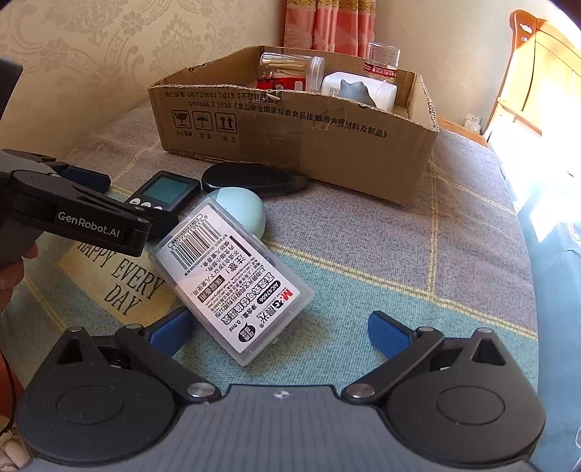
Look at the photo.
In three-dimensional space, how far apart are pixel (218, 48) and pixel (268, 126)? No need to be exact. Say it as you would aloud. Forty-eight centimetres
In three-dimensional space, how far apart are pixel (437, 113) and pixel (200, 138)? No need to be exact. Say it as you would aloud. One hundred forty centimetres
In three-dimensional space, how far apart are pixel (97, 109) and pixel (273, 226)? No need to be exact. Say it as you would aloud. Thirty-five centimetres
Which one is deeper in the image, pixel (273, 226) or pixel (437, 113)? Pixel (437, 113)
Is the distance from the camera to pixel (218, 48) greater than the distance to pixel (227, 102)? Yes
Give me the range from the camera to pixel (97, 109). No need to be exact. Say it as you would aloud. Thirty centimetres
Do you think pixel (268, 126) or pixel (200, 138) is closer to the camera? Pixel (268, 126)
